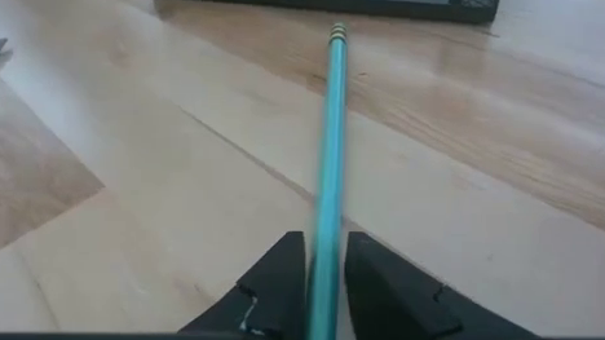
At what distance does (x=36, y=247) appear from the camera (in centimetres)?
9.5

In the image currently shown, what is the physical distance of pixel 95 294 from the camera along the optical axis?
0.280ft

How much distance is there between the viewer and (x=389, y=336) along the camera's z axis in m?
0.074

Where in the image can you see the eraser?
(339,29)

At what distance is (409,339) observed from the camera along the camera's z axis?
0.067 metres

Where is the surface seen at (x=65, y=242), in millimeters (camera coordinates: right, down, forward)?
(-56, 17, 96)

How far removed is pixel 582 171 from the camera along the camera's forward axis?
119mm

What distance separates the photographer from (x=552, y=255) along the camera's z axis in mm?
93

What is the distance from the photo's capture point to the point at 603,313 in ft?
0.263

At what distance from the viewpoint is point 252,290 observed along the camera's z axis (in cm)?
7.1

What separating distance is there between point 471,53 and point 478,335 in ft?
0.446

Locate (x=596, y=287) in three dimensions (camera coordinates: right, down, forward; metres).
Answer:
(0.058, 0.023, 0.084)
